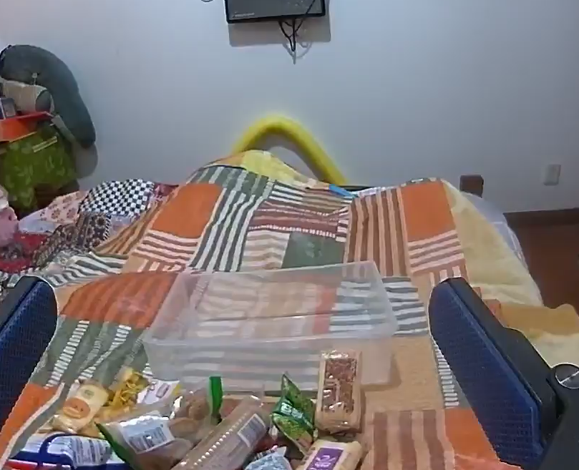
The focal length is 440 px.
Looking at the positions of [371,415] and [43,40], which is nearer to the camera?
[371,415]

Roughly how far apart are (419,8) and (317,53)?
1.492 feet

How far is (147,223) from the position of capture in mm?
931

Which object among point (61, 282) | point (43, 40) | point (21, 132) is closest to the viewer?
point (61, 282)

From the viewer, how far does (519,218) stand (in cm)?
185.8

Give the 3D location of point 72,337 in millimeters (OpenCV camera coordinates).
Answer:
(-288, 150, 544)

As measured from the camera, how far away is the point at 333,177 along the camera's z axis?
1.84 meters

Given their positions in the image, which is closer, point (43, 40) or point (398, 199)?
point (398, 199)

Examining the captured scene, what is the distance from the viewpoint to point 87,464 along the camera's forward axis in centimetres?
31.4

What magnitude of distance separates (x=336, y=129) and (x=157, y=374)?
149.9 cm

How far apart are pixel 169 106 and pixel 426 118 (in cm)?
110.0

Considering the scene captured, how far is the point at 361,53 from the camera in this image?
5.358 ft

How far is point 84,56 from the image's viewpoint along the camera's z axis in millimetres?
1740

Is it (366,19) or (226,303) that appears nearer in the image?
(226,303)

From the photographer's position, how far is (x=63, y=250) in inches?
41.87

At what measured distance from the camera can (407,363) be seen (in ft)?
1.54

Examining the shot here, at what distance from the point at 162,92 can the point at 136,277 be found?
4.461ft

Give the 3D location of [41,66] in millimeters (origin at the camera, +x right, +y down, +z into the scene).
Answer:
(-1094, -717, 1635)

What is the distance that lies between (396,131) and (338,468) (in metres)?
1.61

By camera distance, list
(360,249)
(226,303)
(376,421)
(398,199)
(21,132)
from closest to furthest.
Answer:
(376,421) < (226,303) < (360,249) < (398,199) < (21,132)

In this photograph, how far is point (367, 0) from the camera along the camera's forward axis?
5.031 feet

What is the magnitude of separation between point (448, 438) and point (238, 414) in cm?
19.3

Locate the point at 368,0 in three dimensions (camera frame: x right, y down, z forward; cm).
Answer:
(33.0, -89.5, 153.3)
